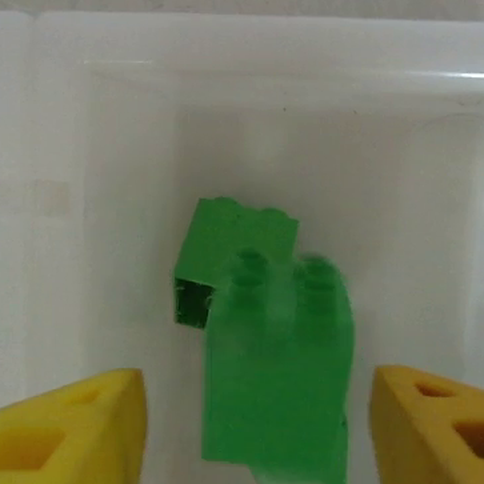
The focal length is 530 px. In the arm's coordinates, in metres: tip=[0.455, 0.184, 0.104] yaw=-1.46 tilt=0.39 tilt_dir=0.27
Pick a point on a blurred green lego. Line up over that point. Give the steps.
Blurred green lego: at (279, 391)
Spot straight below the gripper: (262, 354)
Offset right in the picture ≈ 0.003 m
Offset up in the picture ≈ -0.008 m
Picture right, in the arm's axes = (cos(yaw), sin(yaw)) = (cos(-1.46), sin(-1.46)) = (0.111, -0.994)
Picture up, in the arm's axes = (-sin(yaw), cos(yaw)) = (0.994, 0.111)
Move = offset right × picture right + offset up × picture up = 0.003 × (0.111, -0.994) + (-0.008) × (0.994, 0.111) = (-0.008, -0.004) m
Goal = tip + move = (0.455, 0.184) + (-0.008, -0.004) = (0.447, 0.180) m
Length of the move = √((-0.008)² + (-0.004)²) = 0.009 m
Lined up before moving (within 0.02 m)? 0.009 < 0.02, so yes
